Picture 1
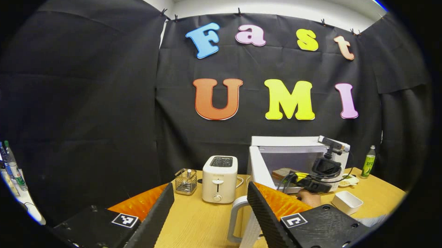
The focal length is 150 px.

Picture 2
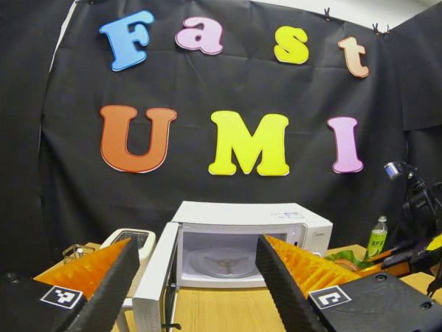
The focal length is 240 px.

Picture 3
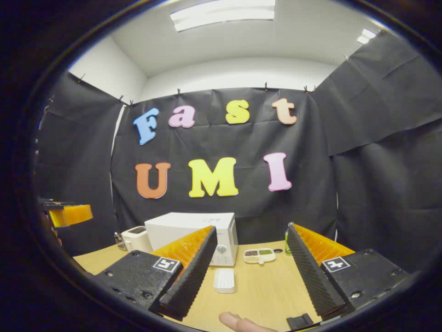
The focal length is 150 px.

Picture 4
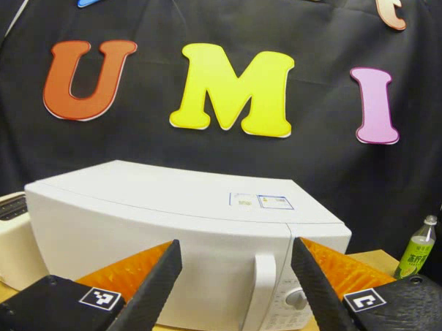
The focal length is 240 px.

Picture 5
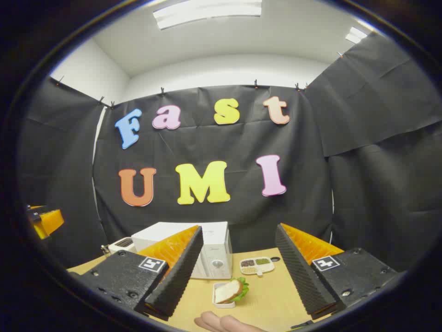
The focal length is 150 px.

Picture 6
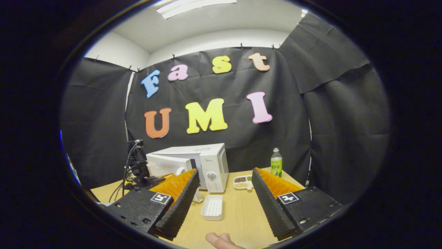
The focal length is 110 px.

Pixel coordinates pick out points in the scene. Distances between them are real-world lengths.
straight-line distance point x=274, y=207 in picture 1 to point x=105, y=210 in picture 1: 12.3 centimetres
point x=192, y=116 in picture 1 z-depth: 86.2 centimetres
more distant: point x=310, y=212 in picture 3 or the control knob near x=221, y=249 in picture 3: point x=310, y=212 in picture 3
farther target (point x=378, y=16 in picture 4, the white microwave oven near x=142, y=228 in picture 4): point x=378, y=16 in picture 4
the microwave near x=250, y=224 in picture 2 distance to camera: 54.1 centimetres
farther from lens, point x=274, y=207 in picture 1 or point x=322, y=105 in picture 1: point x=322, y=105 in picture 1
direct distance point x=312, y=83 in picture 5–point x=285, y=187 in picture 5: 104.1 centimetres
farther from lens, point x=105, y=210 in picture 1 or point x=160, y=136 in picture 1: point x=160, y=136 in picture 1
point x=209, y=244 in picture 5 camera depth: 47.9 centimetres
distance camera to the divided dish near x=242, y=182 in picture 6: 55.1 centimetres
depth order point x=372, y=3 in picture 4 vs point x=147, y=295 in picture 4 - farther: point x=372, y=3 in picture 4
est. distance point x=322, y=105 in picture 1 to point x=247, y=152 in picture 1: 60.6 centimetres
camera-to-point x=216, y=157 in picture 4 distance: 63.0 centimetres
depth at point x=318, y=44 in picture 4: 58.3 centimetres
